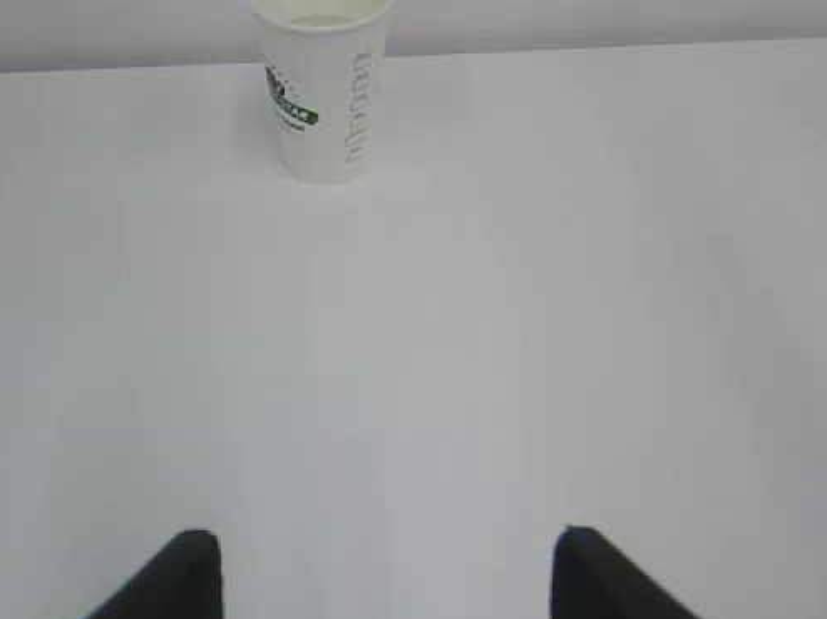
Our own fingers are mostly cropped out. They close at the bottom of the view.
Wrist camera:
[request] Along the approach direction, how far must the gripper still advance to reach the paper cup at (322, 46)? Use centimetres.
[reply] Approximately 38.5 cm.
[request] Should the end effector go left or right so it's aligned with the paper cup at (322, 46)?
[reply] Left.
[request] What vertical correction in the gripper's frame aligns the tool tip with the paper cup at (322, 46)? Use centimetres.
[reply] 7.8 cm up.
